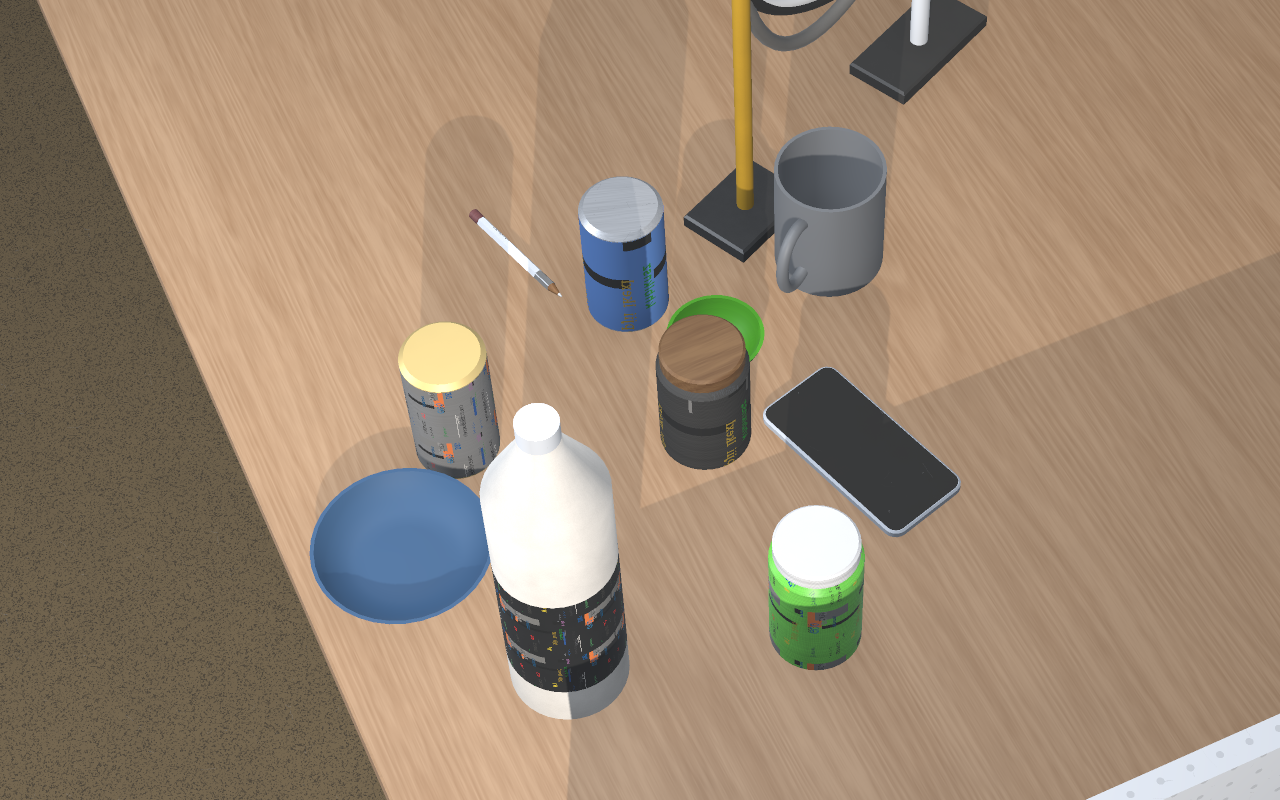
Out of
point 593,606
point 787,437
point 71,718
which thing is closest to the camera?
point 593,606

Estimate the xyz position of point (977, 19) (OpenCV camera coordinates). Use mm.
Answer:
(292, -329, 2253)

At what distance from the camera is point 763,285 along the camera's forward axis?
2.112 meters

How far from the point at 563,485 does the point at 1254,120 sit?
0.814 m

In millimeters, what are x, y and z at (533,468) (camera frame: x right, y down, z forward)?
(-68, 44, 1673)

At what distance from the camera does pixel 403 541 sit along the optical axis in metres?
1.978

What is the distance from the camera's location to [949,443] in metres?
2.012

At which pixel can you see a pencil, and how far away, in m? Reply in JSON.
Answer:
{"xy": [514, 251], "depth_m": 2.134}

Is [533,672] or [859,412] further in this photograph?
[859,412]

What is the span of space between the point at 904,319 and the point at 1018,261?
111 mm

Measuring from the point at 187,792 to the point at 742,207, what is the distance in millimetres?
1038

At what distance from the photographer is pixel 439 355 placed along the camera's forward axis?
1.932 meters

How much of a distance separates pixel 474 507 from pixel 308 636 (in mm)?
968

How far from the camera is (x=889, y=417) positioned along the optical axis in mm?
2019

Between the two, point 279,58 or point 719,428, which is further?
point 279,58

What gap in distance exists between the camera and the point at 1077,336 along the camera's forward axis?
206.7 centimetres

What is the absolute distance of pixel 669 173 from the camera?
7.173 ft

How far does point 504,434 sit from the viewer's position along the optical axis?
2.037 meters
